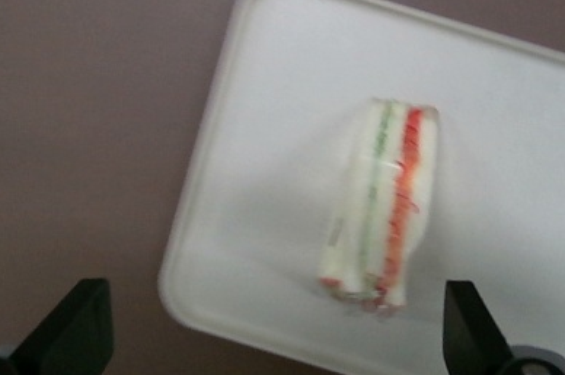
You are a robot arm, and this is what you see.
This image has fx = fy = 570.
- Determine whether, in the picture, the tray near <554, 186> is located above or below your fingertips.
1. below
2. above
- 2. above
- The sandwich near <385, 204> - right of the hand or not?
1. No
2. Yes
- 2. Yes
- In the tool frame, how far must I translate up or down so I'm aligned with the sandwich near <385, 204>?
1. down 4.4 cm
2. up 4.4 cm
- 1. down 4.4 cm
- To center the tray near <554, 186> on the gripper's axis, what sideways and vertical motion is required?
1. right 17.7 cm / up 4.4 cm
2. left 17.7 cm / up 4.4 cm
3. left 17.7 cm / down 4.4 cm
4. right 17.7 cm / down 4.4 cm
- 4. right 17.7 cm / down 4.4 cm
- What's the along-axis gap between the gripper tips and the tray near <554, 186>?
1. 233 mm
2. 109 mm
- 1. 233 mm
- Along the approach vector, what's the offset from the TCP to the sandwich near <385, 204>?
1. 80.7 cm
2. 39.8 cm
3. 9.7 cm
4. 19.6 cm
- 4. 19.6 cm
